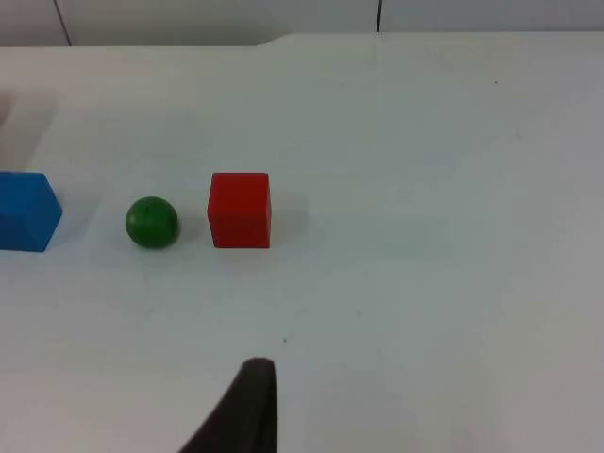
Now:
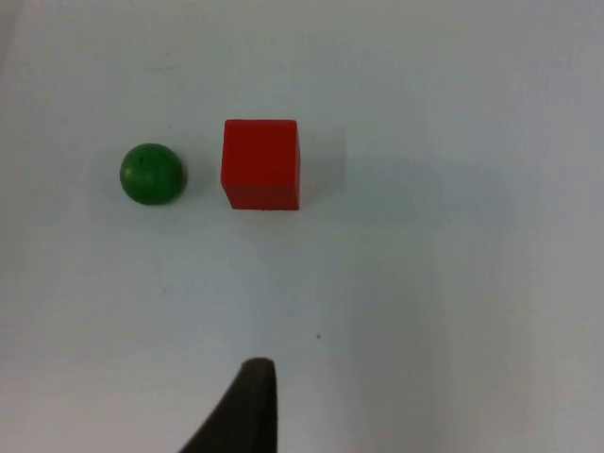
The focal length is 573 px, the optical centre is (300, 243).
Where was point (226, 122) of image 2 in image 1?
[213, 175]
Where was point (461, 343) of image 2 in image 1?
[405, 340]
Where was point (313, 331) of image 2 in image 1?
[282, 335]
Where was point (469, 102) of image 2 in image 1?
[401, 176]
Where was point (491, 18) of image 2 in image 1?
[414, 124]
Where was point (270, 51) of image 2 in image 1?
[248, 146]
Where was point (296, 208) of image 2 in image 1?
[267, 246]
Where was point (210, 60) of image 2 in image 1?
[201, 153]
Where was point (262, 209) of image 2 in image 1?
[240, 249]
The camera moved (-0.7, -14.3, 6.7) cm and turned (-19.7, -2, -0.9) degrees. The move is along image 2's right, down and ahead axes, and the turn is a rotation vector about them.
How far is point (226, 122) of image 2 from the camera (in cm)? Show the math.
In image 1: (213, 175)
Lens distortion: small
Without the rotation = (213, 175) rotated by (19.7, 2, 0.9) degrees = (228, -43)
Parallax in y = -43 - 122 = -165 px
Pixels from centre = -43 - 243 = -286 px
Depth = (focal length * move down - pixels from centre * move ahead) / parallax = (573 * (-14.3) - (-286) * 6.7) / (-165) = (-8193.9 - (-1916.2)) / (-165) = -6277.7 / (-165) = 38.0 cm
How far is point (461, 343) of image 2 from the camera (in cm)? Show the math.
In image 1: (405, 340)
Lens distortion: small
Without the rotation = (405, 340) rotated by (19.7, 2, 0.9) degrees = (426, 143)
Parallax in y = 143 - 343 = -200 px
Pixels from centre = 143 - 243 = -100 px
Depth = (focal length * move down - pixels from centre * move ahead) / parallax = (573 * (-14.3) - (-100) * 6.7) / (-200) = (-8193.9 - (-670)) / (-200) = -7523.9 / (-200) = 37.6 cm
